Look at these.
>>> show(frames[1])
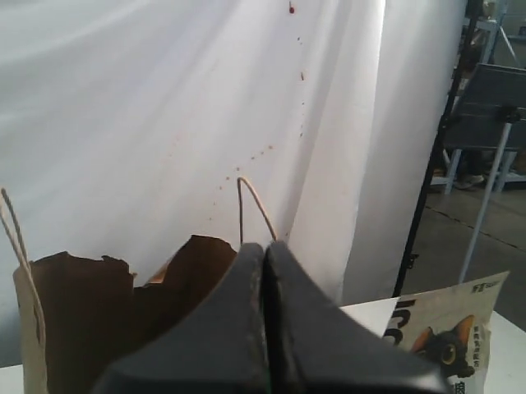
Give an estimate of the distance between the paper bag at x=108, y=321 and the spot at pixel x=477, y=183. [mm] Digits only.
5136
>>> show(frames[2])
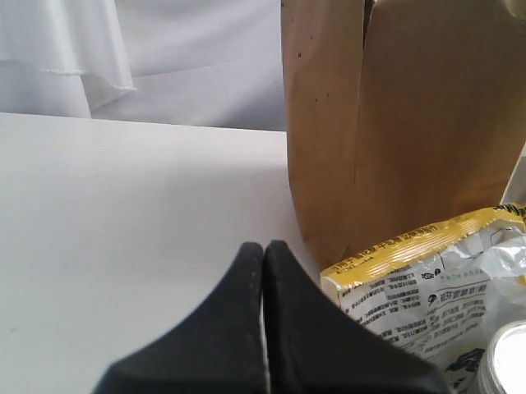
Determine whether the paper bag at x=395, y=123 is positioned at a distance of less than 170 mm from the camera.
No.
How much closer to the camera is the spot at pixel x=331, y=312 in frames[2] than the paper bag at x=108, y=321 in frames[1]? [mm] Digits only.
364
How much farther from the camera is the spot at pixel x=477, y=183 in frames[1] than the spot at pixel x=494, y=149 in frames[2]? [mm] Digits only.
4504
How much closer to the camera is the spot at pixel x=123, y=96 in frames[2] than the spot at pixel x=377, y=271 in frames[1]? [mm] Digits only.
294
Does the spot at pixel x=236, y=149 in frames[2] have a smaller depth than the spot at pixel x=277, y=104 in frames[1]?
Yes.
